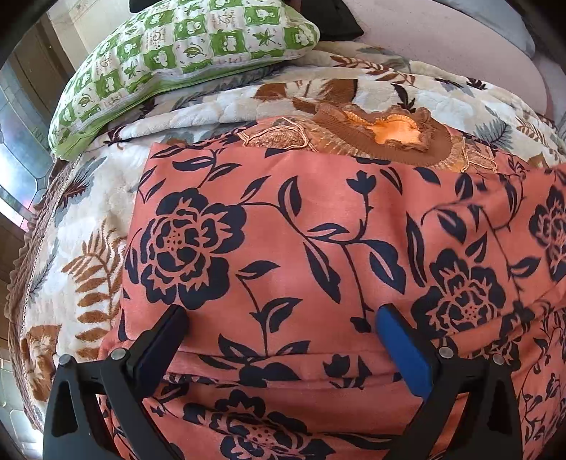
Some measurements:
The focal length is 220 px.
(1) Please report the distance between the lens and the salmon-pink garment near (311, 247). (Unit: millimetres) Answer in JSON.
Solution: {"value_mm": 121}
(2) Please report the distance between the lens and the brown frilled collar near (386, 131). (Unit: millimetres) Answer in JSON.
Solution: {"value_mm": 177}
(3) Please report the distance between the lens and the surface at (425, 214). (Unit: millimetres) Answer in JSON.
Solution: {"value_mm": 125}
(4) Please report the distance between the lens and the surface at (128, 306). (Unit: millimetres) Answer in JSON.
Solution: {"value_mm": 109}
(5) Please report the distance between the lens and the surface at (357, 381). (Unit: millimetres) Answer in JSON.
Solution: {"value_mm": 88}
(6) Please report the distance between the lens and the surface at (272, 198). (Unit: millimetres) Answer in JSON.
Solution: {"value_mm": 138}
